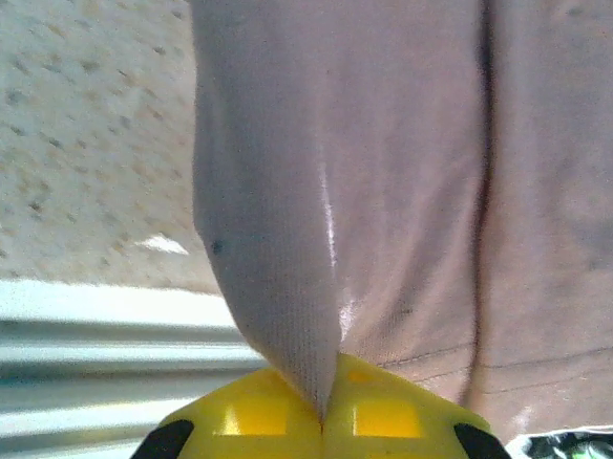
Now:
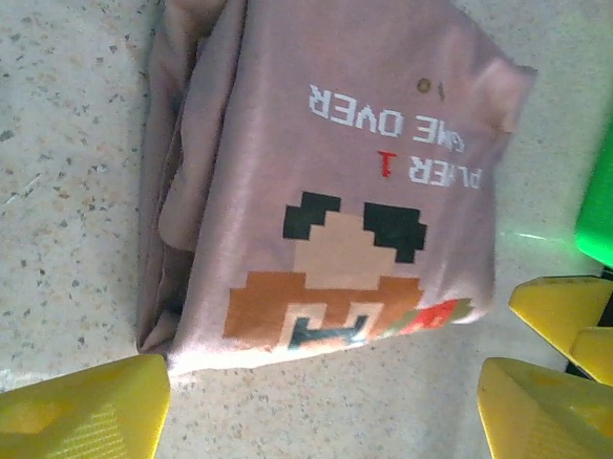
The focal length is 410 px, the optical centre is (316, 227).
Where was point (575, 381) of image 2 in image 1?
on the gripper
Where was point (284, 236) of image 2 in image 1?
out of view
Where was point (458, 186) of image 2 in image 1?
out of view
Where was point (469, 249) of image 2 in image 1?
out of view
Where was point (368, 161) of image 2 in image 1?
out of view
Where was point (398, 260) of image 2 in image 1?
out of view
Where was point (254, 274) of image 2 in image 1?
out of view
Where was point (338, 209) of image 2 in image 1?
out of view
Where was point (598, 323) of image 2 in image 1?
out of view
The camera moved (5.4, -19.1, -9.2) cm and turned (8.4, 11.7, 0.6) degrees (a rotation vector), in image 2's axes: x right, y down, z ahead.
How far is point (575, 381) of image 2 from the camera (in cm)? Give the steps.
In image 1: it moves with the camera, so can't triangulate
Estimated depth ≈ 7.6 cm
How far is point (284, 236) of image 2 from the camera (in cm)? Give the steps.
In image 1: out of view, so can't triangulate
Estimated depth ≈ 17.1 cm
